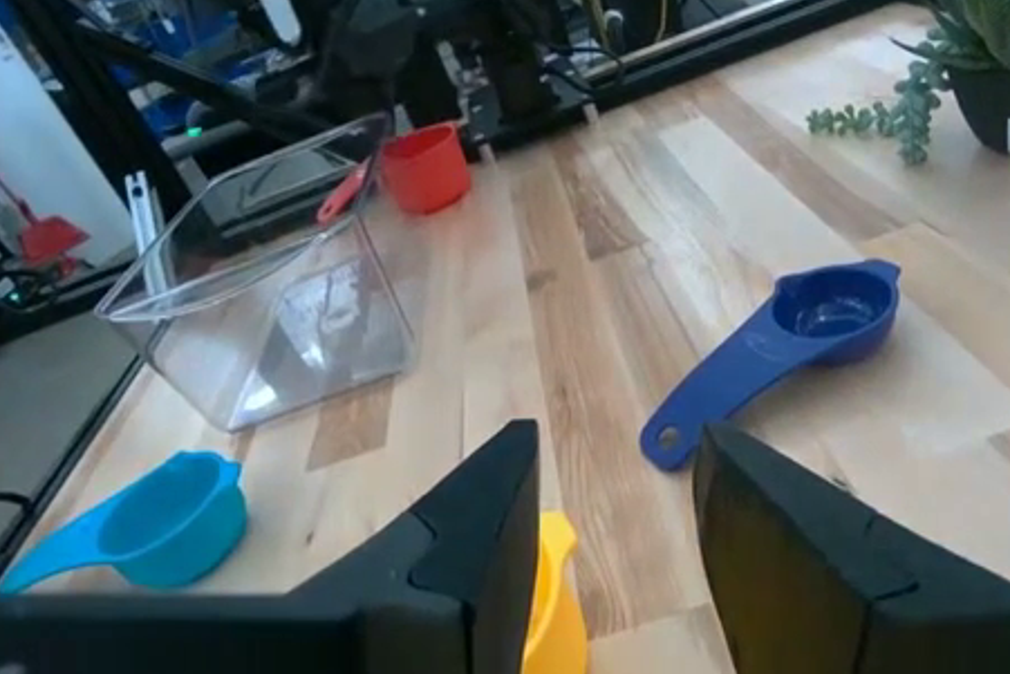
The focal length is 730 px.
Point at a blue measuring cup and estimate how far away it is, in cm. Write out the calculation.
Pixel: (823, 321)
Endpoints: (650, 419), (899, 273)
Span in pixels = √((899 − 650)² + (419 − 273)²) = 289 px
Actual span ≈ 12.5 cm
Depth = focal length × actual span ÷ span in pixels = 730 × 12.5 ÷ 289 = 31.6 cm
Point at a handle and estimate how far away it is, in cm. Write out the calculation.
Pixel: (758, 357)
Endpoints: (640, 449), (786, 333)
Span in pixels = √((786 − 640)² + (449 − 333)²) = 186 px
Actual span ≈ 7.8 cm
Depth = focal length × actual span ÷ span in pixels = 730 × 7.8 ÷ 186 = 30.6 cm
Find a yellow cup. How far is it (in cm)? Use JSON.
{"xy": [554, 657], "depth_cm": 20.4}
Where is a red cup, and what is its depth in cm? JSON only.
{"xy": [424, 164], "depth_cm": 61.8}
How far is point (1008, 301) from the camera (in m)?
0.311
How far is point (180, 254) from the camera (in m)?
0.600
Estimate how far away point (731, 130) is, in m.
0.564
